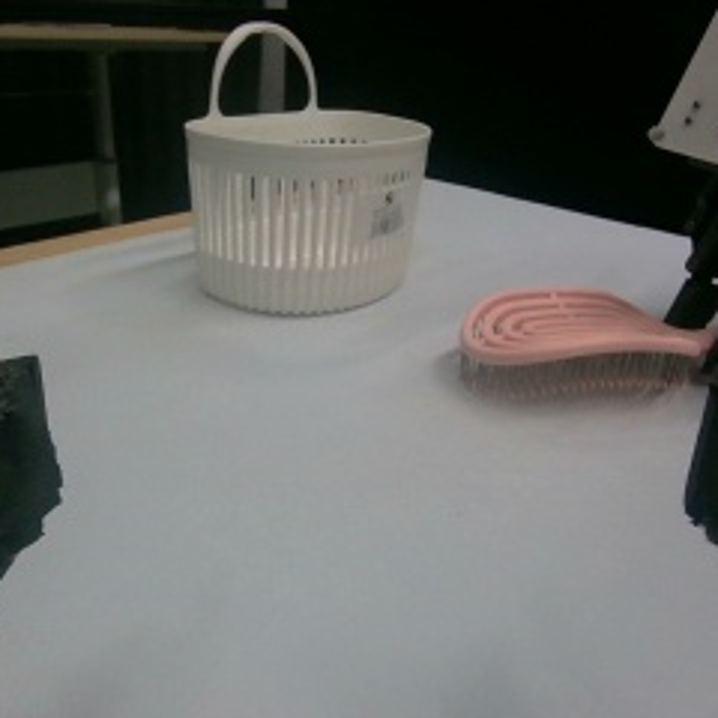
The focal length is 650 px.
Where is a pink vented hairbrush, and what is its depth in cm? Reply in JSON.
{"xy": [551, 342], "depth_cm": 31.3}
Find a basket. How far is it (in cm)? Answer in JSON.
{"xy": [306, 178], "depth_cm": 34.7}
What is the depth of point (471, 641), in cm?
19.1
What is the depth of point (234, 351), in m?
0.349
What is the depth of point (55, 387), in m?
0.307
